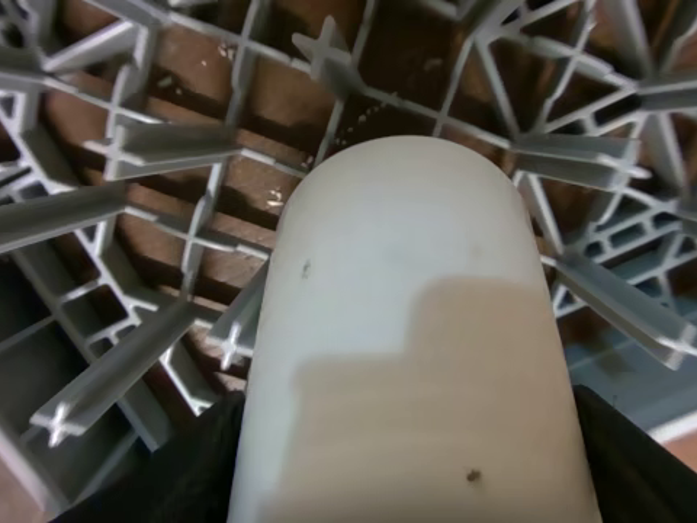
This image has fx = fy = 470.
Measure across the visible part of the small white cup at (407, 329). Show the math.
Actual size: about 5.6 cm
Edge pixels: (259, 329), (556, 329)
Apparent size = 556 - 259 = 297 px
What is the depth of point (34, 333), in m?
0.186
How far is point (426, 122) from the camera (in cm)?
18.6
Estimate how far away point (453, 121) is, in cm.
18.1
